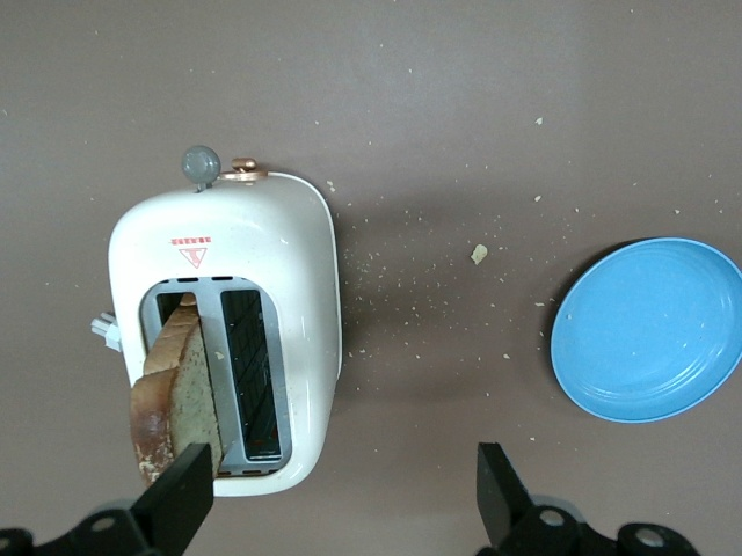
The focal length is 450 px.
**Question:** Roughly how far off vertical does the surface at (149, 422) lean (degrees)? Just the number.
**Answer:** 65

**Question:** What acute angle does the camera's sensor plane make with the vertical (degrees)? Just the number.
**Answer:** 74

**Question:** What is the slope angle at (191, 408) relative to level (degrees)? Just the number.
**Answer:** 86

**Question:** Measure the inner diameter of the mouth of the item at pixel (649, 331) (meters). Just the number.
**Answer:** 0.191

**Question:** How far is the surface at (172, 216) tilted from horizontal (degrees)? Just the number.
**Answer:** 24

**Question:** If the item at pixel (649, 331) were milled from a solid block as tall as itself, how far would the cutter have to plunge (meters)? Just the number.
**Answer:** 0.017

